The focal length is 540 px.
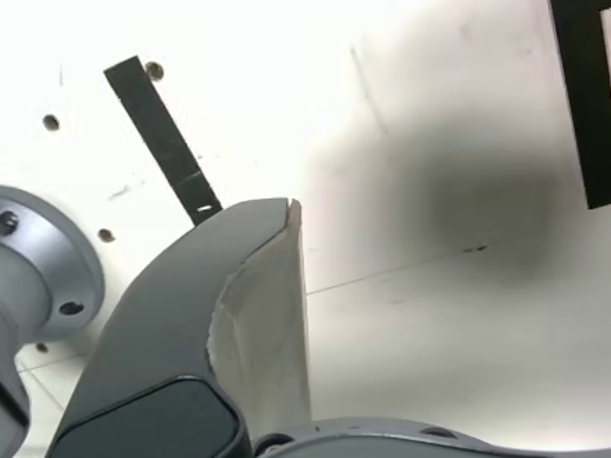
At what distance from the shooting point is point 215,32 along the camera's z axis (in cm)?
24.1

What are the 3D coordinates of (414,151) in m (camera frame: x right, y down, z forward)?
(0.051, -0.036, 0.258)

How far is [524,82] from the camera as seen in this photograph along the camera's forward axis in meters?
0.237

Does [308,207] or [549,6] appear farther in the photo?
[308,207]

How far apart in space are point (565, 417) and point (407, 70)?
23.7cm

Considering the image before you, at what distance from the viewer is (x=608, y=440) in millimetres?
337

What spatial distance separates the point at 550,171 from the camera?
10.05 inches

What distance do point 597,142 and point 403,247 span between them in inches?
3.98

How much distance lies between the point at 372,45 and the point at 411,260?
0.366ft

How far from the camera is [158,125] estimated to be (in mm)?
266

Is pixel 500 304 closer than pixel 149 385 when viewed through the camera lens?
No

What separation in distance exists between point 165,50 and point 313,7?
0.069 meters

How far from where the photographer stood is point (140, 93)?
10.19 inches

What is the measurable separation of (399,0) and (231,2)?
0.232 ft

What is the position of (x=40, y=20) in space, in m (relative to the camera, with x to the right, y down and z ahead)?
(-0.121, -0.095, 0.248)

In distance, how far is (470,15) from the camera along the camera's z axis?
0.227 meters

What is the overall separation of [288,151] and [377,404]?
177mm

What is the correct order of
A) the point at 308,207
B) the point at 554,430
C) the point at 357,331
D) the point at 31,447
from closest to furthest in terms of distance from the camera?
the point at 308,207 < the point at 357,331 < the point at 554,430 < the point at 31,447

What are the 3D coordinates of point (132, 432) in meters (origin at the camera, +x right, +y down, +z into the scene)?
(-0.022, 0.026, 0.067)

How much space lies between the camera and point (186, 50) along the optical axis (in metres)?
0.247

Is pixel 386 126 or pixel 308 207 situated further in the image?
pixel 308 207

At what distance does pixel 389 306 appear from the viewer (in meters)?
0.303

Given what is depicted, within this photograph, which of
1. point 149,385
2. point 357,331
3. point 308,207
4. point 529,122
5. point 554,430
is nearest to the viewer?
point 149,385
